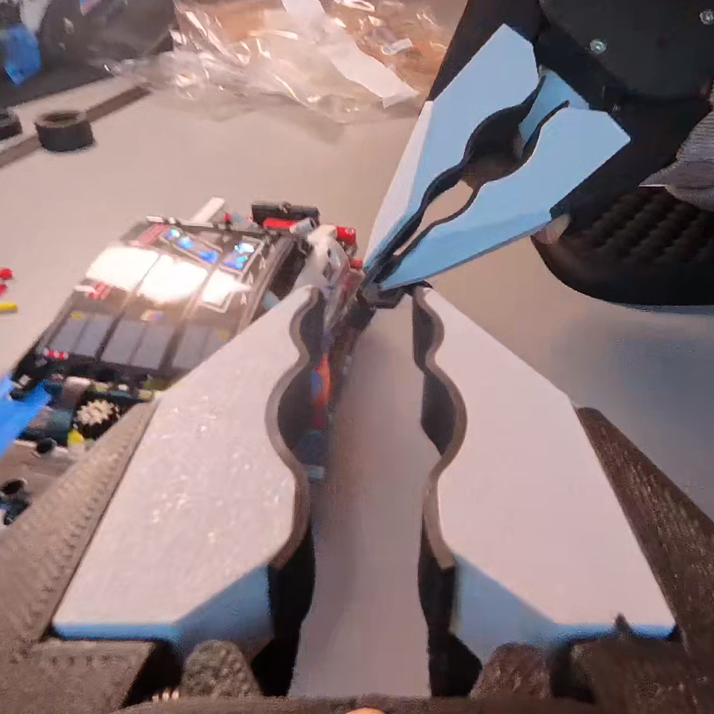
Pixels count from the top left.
| farthest of the spot at (641, 660) and the spot at (584, 280) | The spot at (584, 280) |
| distance from camera to the spot at (392, 561) | 22 cm |
| the spot at (555, 578) distance from lens | 7 cm |
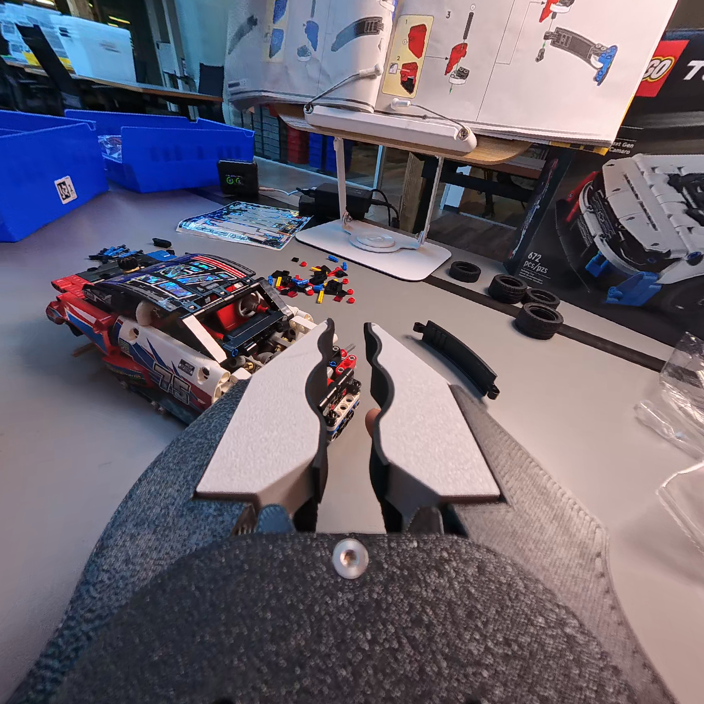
| farthest of the spot at (97, 59) and the spot at (454, 35) | The spot at (97, 59) |
| distance from camera to the spot at (297, 199) | 65 cm |
| the spot at (83, 563) distance from lens | 14 cm |
